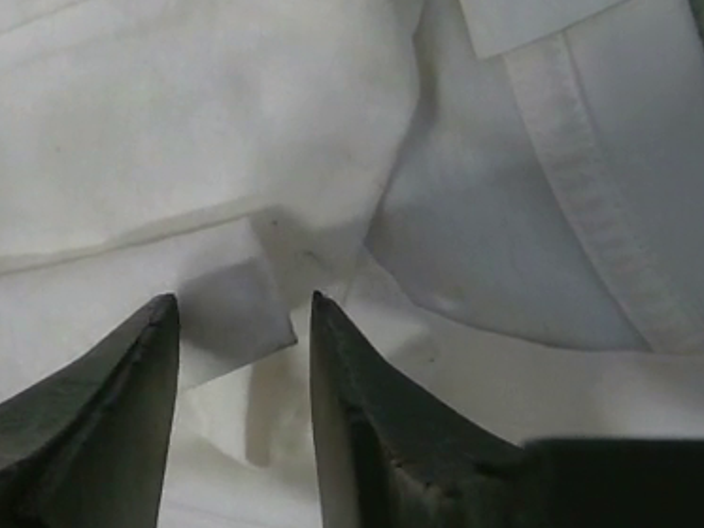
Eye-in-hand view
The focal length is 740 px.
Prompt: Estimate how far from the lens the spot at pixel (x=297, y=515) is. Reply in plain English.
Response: Its depth is about 17.8 cm.

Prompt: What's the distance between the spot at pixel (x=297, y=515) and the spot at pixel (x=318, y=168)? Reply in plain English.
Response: My estimate is 8.5 cm.

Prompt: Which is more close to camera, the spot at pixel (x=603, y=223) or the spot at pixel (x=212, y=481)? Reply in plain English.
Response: Going with the spot at pixel (x=603, y=223).

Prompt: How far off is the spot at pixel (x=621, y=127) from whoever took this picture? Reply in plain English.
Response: Roughly 13.4 cm from the viewpoint.

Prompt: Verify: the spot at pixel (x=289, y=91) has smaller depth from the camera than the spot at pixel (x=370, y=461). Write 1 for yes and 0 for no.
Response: 0

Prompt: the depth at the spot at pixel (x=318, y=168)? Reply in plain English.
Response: Maybe 14.7 cm.

